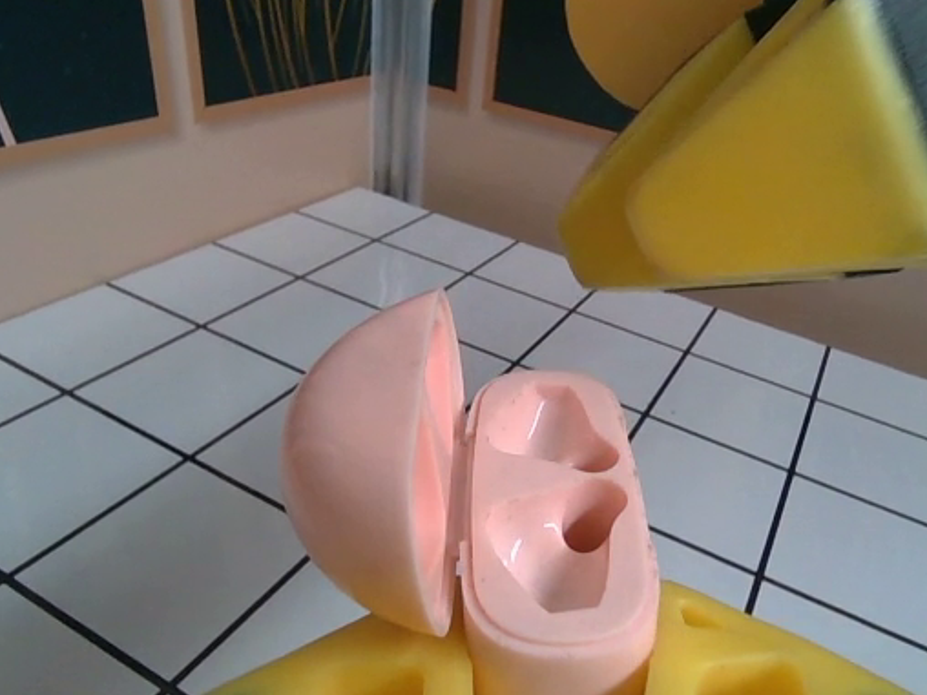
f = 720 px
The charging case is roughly four centimetres across.
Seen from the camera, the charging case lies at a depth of eight centimetres.
